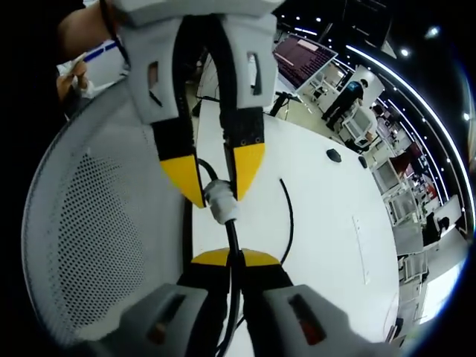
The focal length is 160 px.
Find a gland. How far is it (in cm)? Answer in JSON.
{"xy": [222, 207], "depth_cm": 10.3}
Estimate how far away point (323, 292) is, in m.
0.283
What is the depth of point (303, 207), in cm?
40.6
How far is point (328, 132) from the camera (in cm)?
280.4
